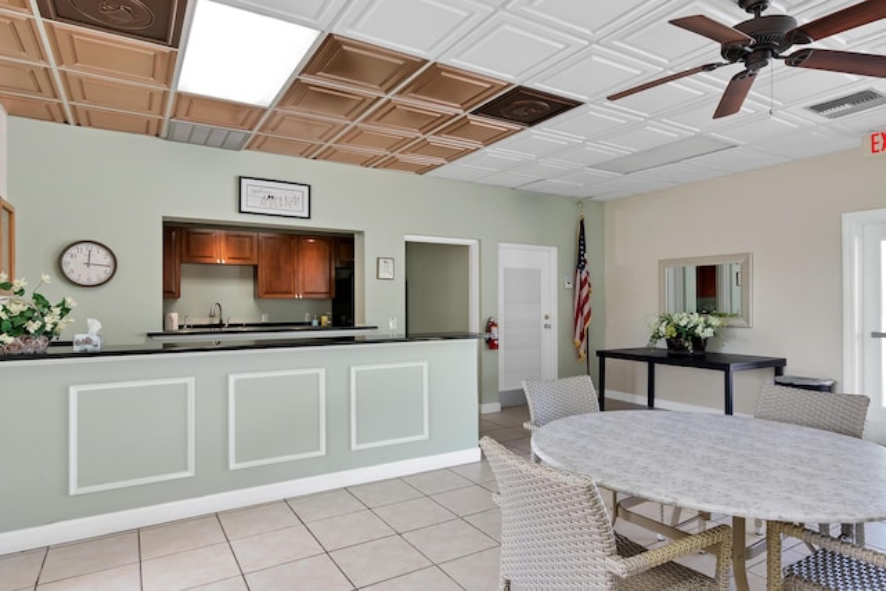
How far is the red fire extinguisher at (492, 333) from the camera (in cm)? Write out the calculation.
Edges: (491, 317), (492, 350)
Physical span: about 39.2 cm
Span in the image = sqrt((492 - 491)^2 + (350 - 317)^2) = 33 px
Focal length: about 530 px
Depth = focal length * physical span / span in the image = 530 * 39.2 / 33 = 629.6 cm
